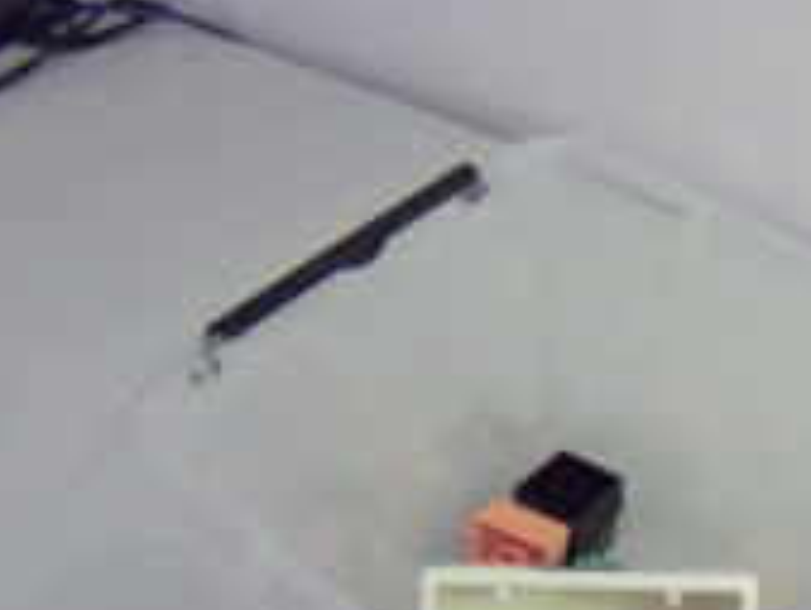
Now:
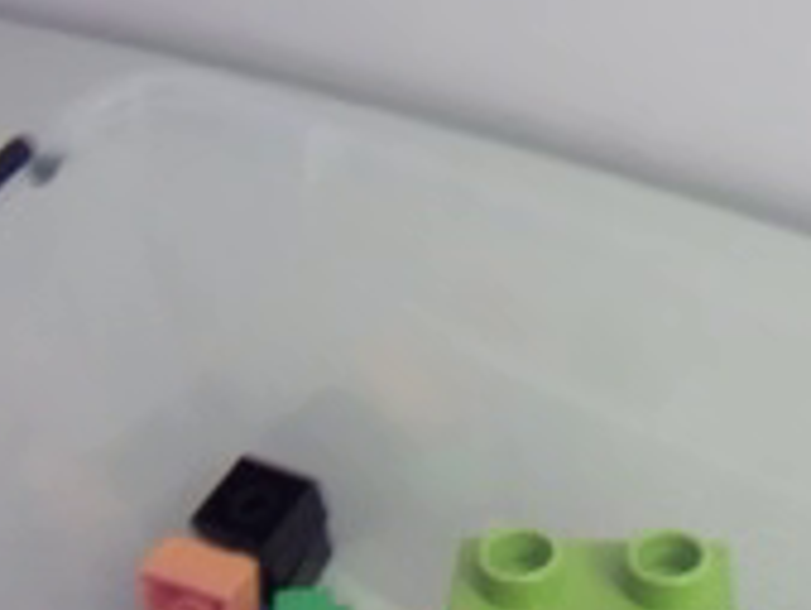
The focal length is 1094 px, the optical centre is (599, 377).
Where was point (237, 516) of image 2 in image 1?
[554, 492]
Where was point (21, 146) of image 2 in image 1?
[468, 171]
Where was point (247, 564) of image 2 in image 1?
[561, 528]
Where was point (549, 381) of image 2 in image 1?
[798, 431]
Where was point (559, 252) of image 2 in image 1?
out of view
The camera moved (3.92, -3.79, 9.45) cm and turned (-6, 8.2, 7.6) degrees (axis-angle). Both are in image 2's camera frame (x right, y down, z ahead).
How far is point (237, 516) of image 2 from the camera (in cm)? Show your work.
In image 1: (554, 492)
Lens distortion: too large to triangulate
Depth by eye ≈ 32.9 cm
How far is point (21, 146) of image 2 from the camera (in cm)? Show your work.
In image 1: (468, 171)
Lens distortion: too large to triangulate
Depth by eye ≈ 23.8 cm
